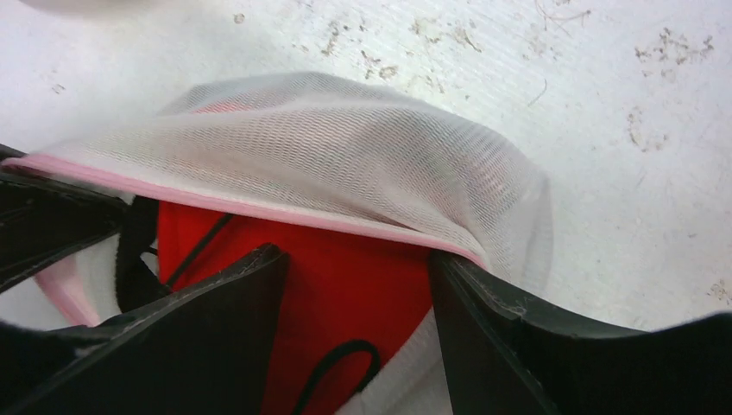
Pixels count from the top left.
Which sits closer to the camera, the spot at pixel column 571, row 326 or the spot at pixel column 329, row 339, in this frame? the spot at pixel column 571, row 326
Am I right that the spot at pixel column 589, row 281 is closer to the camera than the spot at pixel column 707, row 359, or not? no
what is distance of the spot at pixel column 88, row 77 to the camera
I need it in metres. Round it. 0.24 m
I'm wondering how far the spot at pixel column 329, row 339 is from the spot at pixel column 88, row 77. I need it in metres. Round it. 0.23 m
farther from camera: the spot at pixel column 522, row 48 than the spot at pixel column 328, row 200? yes
